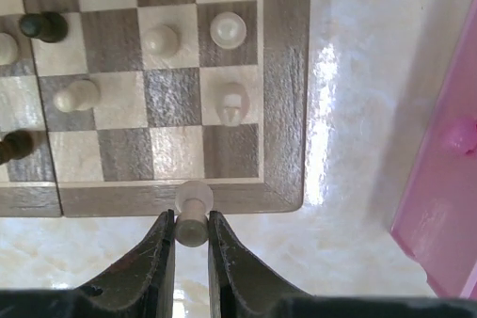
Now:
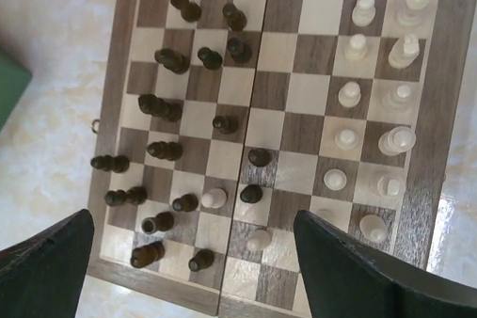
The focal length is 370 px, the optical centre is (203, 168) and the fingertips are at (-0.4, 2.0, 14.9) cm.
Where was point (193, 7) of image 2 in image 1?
out of view
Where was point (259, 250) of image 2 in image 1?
[87, 111]
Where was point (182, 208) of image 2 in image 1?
out of view
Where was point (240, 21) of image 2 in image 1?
out of view
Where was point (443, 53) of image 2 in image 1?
out of view
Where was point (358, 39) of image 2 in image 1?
out of view
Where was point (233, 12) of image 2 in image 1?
out of view
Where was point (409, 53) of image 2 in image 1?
out of view
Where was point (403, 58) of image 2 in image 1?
out of view
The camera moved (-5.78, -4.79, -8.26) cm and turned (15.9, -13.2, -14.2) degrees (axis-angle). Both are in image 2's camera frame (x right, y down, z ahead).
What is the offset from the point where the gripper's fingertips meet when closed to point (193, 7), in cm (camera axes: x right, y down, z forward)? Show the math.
Match in image 1: out of view, so can't triangulate
Depth: about 30.1 cm
Right of the camera = (x - centre x) * depth / focal length = (193 - 203) * 30.1 / 370 = -0.8 cm
Down from the camera = (y - centre y) * depth / focal length = (7 - 168) * 30.1 / 370 = -13.1 cm
From the fingertips = (right, down, depth) - fingertips = (-0.8, -13.1, 30.1) - (-0.4, 2.0, 14.9) = (-0.4, -15.1, 15.2) cm
Between the fingers? no
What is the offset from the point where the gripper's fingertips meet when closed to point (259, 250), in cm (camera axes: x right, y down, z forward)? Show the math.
Match in image 1: (87, 111)
Lens distortion: small
With the camera's turn undone = (87, 111) rotated by (-15.9, 13.2, 14.2) degrees = (180, 199)
Parallax in x = 180 - 259 = -79 px
Pixels from centre = 180 - 203 = -23 px
Depth = (focal length * move right - pixels from centre * move ahead) / parallax = (370 * (-5.78) - (-23) * (-8.26)) / (-79) = (-2138.6 - 189.98) / (-79) = -2328.58 / (-79) = 29.5 cm
Right of the camera = (x - centre x) * depth / focal length = (259 - 203) * 29.5 / 370 = 4.5 cm
Down from the camera = (y - centre y) * depth / focal length = (250 - 168) * 29.5 / 370 = 6.5 cm
From the fingertips = (right, down, depth) - fingertips = (4.5, 6.5, 29.5) - (-0.4, 2.0, 14.9) = (4.9, 4.5, 14.6) cm
Between the fingers? no
